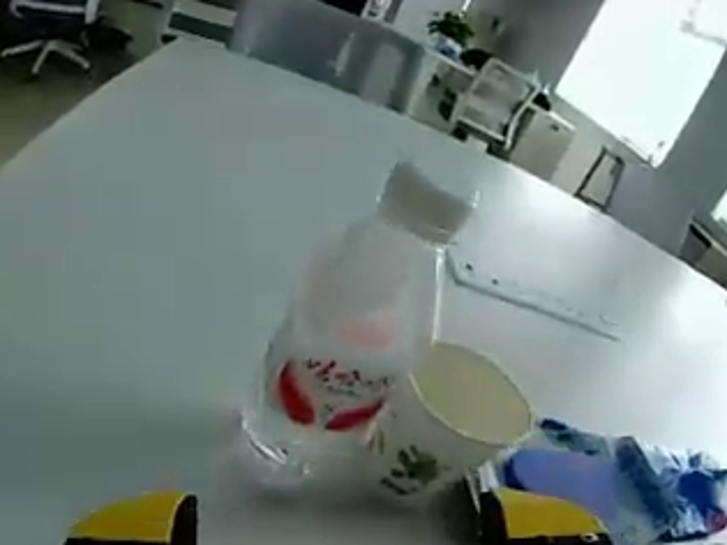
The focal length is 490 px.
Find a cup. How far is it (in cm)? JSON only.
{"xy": [435, 444], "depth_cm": 22.0}
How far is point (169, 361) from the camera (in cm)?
27.6
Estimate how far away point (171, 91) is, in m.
0.604
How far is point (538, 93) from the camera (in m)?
3.179
